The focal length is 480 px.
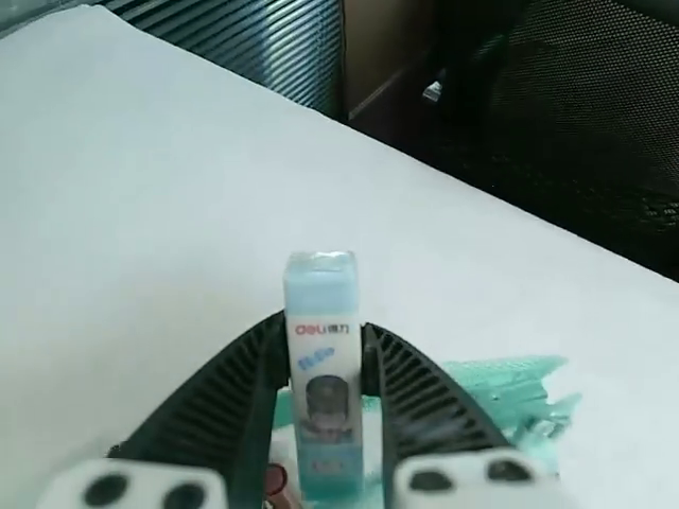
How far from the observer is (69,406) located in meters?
0.330

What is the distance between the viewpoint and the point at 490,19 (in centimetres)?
62.9

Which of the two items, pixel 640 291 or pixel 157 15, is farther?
pixel 157 15

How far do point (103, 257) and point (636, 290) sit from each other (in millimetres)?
452

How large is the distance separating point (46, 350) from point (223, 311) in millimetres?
128

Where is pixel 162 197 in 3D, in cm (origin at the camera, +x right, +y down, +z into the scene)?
(-17.2, -5.3, 44.1)

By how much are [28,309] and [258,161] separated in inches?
9.11

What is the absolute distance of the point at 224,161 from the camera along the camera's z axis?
1.546 ft

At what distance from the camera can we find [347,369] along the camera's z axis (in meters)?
0.128

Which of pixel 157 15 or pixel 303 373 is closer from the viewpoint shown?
pixel 303 373

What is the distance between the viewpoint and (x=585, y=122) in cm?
64.3

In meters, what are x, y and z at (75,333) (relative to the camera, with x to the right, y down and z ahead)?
(-0.206, 0.059, 0.361)

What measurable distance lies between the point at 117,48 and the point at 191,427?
60.0cm

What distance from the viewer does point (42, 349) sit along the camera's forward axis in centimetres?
35.2

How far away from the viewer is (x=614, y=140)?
0.636m

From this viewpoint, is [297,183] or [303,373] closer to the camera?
[303,373]

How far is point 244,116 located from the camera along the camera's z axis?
20.07 inches

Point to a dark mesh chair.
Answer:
(573, 127)
